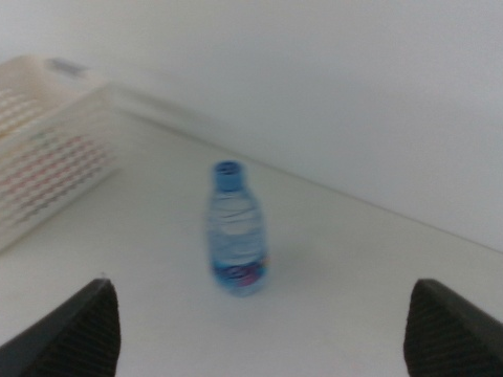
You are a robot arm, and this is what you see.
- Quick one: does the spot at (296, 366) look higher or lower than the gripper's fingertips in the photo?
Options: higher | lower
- lower
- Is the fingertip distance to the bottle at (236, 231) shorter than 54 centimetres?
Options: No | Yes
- Yes
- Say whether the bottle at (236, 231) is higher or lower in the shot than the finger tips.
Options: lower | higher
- higher
